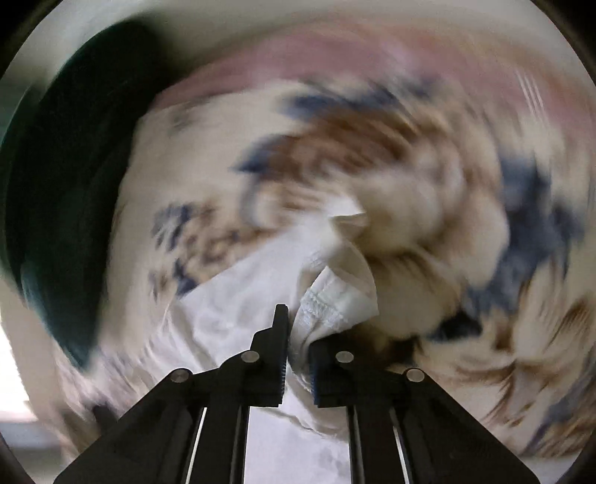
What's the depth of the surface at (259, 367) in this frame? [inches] 2.9 inches.
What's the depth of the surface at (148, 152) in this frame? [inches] 13.2 inches.
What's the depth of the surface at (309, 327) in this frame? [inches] 3.6 inches.
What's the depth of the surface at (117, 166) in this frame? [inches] 13.0 inches.
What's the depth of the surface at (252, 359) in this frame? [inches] 2.9 inches.
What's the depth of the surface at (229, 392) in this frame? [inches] 2.3 inches.
